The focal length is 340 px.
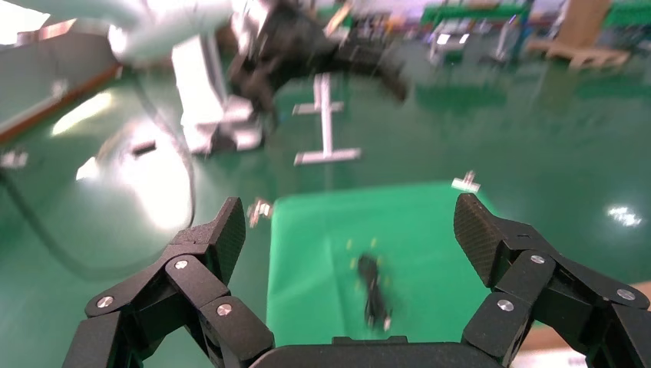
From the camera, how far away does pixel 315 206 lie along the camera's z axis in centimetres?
86.4

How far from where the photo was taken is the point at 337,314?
61.0 centimetres

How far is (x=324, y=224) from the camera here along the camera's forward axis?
815 mm

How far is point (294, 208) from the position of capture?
859mm
